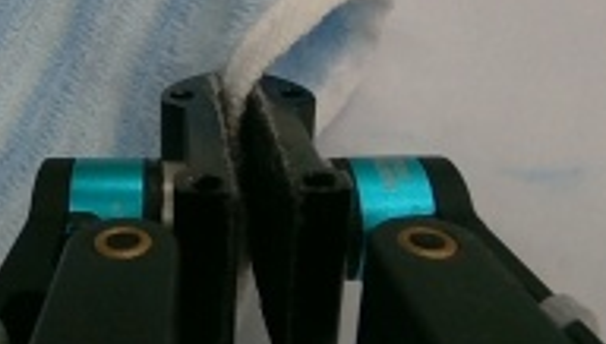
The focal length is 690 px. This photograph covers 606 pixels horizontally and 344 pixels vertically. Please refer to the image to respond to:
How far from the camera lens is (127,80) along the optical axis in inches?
4.22

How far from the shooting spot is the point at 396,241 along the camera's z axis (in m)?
0.07

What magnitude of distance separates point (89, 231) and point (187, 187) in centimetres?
1.2

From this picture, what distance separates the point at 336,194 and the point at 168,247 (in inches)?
0.77

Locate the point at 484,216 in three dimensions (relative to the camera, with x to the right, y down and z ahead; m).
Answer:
(0.029, 0.007, 0.122)

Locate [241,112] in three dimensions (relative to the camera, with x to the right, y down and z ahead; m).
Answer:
(-0.009, -0.009, 0.098)

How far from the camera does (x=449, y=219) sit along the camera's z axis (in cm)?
8.3

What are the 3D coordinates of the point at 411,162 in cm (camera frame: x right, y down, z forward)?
(1.2, -0.1, 8.7)

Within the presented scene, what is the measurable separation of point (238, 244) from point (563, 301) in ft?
0.11

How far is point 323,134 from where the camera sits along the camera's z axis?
0.12 meters

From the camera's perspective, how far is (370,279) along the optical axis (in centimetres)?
7.4

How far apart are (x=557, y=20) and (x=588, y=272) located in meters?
0.05

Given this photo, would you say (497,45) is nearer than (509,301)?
No

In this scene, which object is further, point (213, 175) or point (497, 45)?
point (497, 45)

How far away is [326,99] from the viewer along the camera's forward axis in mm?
117

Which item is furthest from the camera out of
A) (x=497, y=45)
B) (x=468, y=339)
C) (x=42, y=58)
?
(x=497, y=45)

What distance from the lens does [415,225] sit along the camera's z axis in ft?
0.25

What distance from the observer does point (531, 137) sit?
130 mm

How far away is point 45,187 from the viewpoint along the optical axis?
7.7 centimetres

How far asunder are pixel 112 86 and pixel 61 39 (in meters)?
0.01

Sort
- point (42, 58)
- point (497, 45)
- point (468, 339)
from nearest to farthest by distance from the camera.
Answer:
point (468, 339), point (42, 58), point (497, 45)

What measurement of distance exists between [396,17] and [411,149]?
2.9cm

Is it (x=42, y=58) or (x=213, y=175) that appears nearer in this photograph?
(x=213, y=175)
